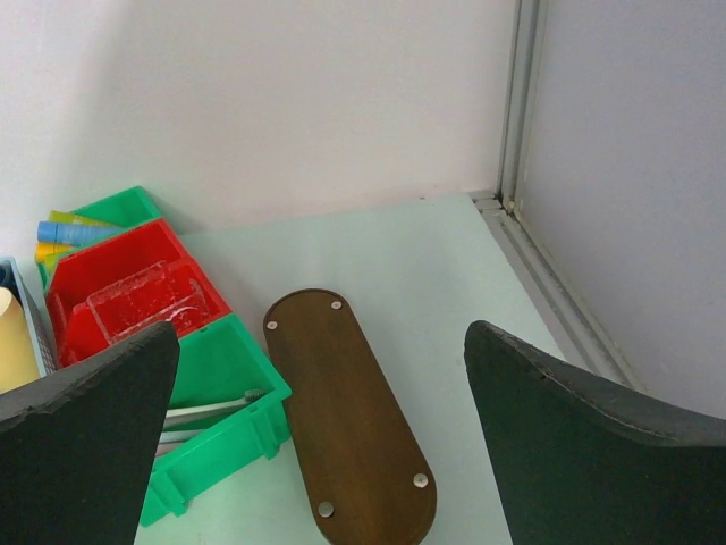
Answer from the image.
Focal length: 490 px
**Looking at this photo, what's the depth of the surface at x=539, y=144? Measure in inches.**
Roughly 26.7 in.

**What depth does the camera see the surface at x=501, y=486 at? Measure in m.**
Roughly 0.123 m.

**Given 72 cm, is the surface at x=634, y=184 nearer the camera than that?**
yep

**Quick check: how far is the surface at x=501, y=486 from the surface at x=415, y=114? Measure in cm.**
The distance is about 64.2 cm.

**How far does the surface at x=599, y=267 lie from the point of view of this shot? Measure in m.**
The surface at x=599, y=267 sits about 0.577 m away.

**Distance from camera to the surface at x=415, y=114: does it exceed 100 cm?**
nope

